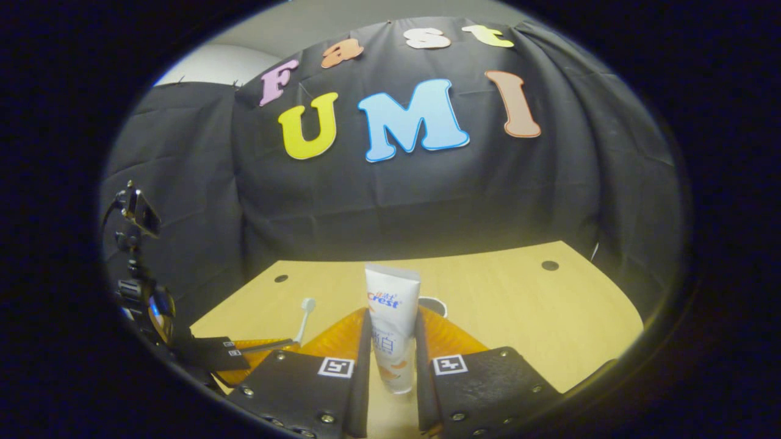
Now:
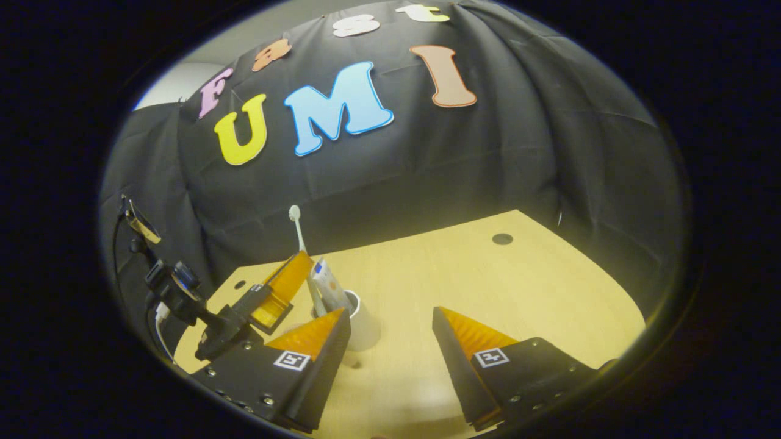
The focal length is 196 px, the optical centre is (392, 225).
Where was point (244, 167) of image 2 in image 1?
[307, 162]
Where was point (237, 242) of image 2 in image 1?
[281, 235]
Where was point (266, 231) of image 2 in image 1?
[319, 230]
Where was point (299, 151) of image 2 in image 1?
[370, 157]
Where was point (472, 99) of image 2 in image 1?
[537, 131]
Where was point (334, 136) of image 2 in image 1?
[409, 149]
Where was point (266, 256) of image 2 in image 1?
[314, 253]
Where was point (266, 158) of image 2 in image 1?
[332, 157]
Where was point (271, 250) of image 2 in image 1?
[320, 248]
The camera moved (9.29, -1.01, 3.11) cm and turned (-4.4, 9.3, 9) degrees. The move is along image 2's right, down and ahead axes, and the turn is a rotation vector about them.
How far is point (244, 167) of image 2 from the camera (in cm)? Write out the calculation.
Match in image 1: (307, 162)
Lens distortion: too large to triangulate
Depth: about 57.8 cm
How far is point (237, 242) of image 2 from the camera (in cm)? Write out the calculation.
Match in image 1: (281, 235)
Lens distortion: too large to triangulate
Depth: about 69.0 cm
